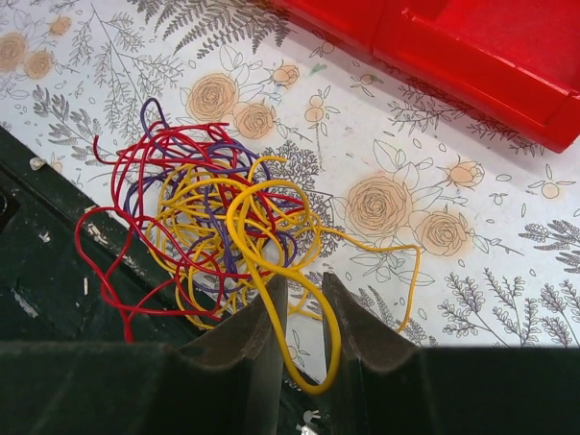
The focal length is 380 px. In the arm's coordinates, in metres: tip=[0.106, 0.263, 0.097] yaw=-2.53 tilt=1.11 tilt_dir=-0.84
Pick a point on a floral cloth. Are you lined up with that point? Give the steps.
Floral cloth: at (398, 163)
Where the gripper would land if lowered vertically: (338, 296)
Error right in the image ≈ 0.039 m
Error up in the image ≈ 0.081 m
Image right, in the arm's axes = (cos(yaw), sin(yaw)) = (cos(-2.53), sin(-2.53)) = (-0.819, -0.574)
Image up, in the arm's axes = (-sin(yaw), cos(yaw)) = (0.574, -0.819)
Move = error right × image right + error up × image up = 0.039 × (-0.819, -0.574) + 0.081 × (0.574, -0.819) = (0.015, -0.089) m
Target = tip + move = (0.106, 0.263) + (0.015, -0.089) = (0.121, 0.174) m
Distance to move = √(0.015² + (-0.089)²) = 0.090 m
Lined up (within 0.02 m)? 0.090 ≥ 0.02, so no
